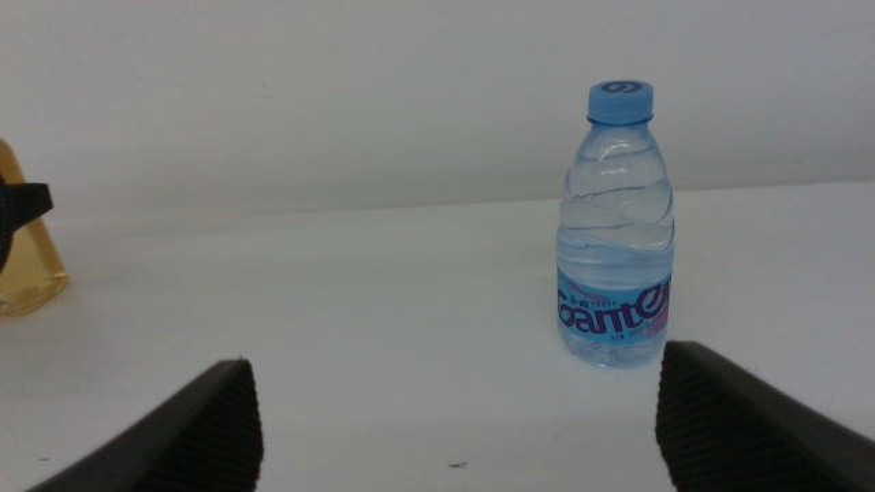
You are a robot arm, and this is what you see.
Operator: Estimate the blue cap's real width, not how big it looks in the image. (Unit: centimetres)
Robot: 3.0 centimeters
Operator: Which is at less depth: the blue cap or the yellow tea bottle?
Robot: The blue cap
